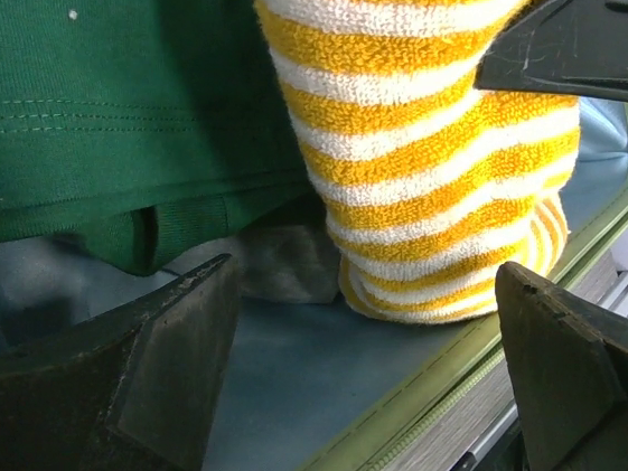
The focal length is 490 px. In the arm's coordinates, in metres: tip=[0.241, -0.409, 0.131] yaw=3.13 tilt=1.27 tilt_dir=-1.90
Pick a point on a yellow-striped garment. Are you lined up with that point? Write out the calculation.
Yellow-striped garment: pixel (442, 158)
Spot straight below the gripper: (366, 272)
Gap right in the picture ~ -0.010 m, after correcting for the viewing angle (in raw pixels, the point is right of the landing spot)
Gap up in the picture ~ 0.023 m
Picture right, in the arm's axes = (cos(yaw), sin(yaw)) = (cos(3.13), sin(3.13)) = (-1.000, 0.012)
Picture up, in the arm's axes = (-sin(yaw), cos(yaw)) = (-0.012, -1.000)
Move = gap right * picture right + gap up * picture up = -0.010 * (-1.000, 0.012) + 0.023 * (-0.012, -1.000) = (0.010, -0.023) m
New position = tip + move = (0.241, -0.409) + (0.010, -0.023) = (0.251, -0.432) m
Length of the move = sqrt(0.010**2 + (-0.023)**2) = 0.025 m
Lined up (within 0.02 m)? 0.025 >= 0.02, so no
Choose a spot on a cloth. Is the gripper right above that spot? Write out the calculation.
Cloth: pixel (96, 130)
Spot straight below the gripper: (366, 272)
Gap right in the picture ~ -0.075 m
Gap up in the picture ~ 0.028 m
Picture right, in the arm's axes = (cos(yaw), sin(yaw)) = (cos(3.13), sin(3.13)) = (-1.000, 0.012)
Picture up, in the arm's axes = (-sin(yaw), cos(yaw)) = (-0.012, -1.000)
Move = gap right * picture right + gap up * picture up = -0.075 * (-1.000, 0.012) + 0.028 * (-0.012, -1.000) = (0.075, -0.029) m
New position = tip + move = (0.241, -0.409) + (0.075, -0.029) = (0.316, -0.438) m
Length of the move = sqrt(0.075**2 + (-0.029)**2) = 0.080 m
Lined up (within 0.02 m)? 0.080 >= 0.02, so no
